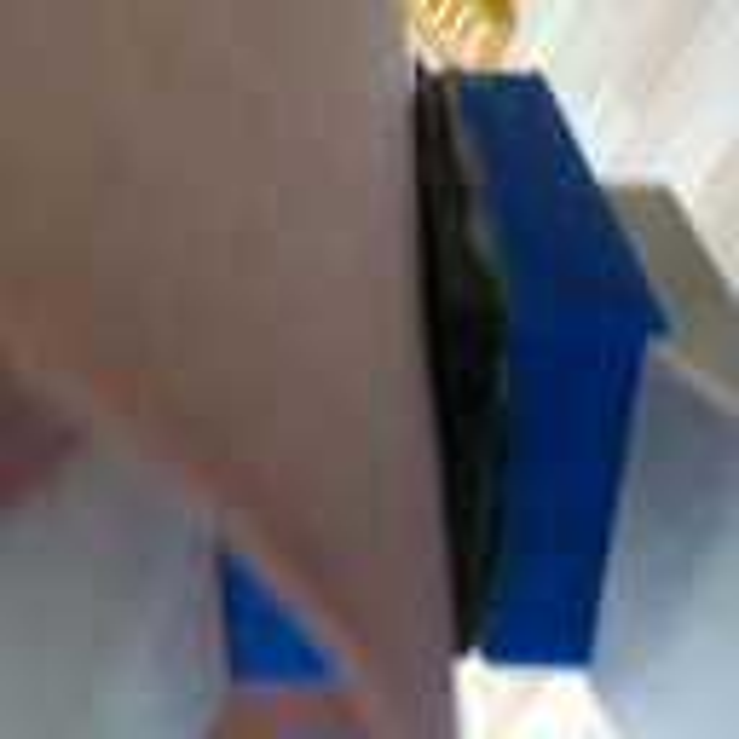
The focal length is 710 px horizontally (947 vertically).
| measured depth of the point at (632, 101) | 22 in |
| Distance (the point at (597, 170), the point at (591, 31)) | 3 in |
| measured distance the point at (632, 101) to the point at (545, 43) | 3 in |
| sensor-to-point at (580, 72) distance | 22 in |
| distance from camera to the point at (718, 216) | 23 in |
